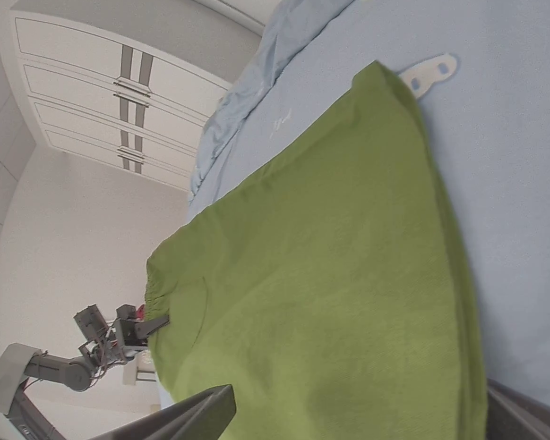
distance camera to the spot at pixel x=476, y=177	7.8 cm
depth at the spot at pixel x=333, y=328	9.6 cm
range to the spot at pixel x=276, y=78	52.1 cm
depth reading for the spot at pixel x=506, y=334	4.8 cm
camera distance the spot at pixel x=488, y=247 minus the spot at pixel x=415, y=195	-2.9 cm
